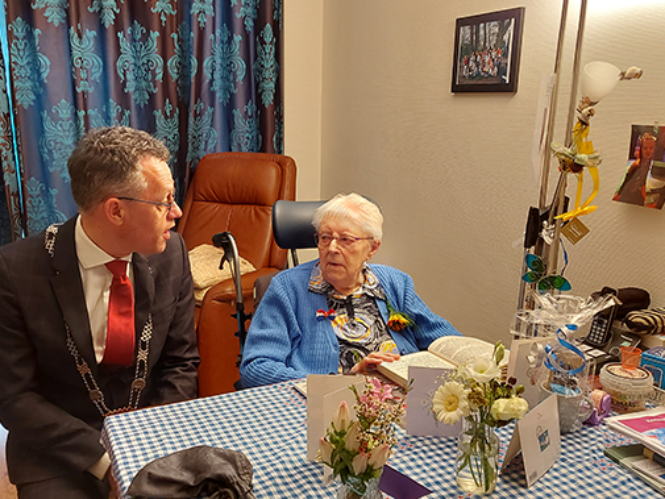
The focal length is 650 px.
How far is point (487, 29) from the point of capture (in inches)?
96.3

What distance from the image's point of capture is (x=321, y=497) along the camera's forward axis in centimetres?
110

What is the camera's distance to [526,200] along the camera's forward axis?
2.33m

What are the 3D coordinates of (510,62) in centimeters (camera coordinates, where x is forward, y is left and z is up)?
(236, -62, 65)

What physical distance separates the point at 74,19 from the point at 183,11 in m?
0.60

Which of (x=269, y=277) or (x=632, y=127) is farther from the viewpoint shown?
(x=269, y=277)

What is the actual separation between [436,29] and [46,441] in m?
2.13

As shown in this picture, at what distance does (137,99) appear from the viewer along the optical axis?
11.5ft

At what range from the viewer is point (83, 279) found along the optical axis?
1.67m

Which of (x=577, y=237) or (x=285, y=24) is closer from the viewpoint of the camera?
(x=577, y=237)

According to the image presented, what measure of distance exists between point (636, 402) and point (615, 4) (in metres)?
1.16

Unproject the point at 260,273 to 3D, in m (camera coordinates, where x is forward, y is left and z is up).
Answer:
(3.28, 0.37, -0.12)

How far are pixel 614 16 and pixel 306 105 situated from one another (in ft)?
6.88

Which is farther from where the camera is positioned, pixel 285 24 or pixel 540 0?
pixel 285 24

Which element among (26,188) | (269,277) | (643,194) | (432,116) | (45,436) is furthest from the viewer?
(26,188)

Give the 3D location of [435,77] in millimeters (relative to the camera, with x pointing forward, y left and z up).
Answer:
(2757, -419, 710)

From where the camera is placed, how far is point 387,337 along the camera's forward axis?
2.05 meters

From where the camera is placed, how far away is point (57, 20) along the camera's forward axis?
325 centimetres

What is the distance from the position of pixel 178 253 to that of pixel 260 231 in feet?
5.14

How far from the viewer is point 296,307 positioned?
6.63ft

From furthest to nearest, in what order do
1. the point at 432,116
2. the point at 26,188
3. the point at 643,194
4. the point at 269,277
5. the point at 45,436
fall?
1. the point at 26,188
2. the point at 432,116
3. the point at 269,277
4. the point at 643,194
5. the point at 45,436

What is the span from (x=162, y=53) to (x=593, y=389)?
2870 millimetres

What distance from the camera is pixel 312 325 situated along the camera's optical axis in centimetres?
199
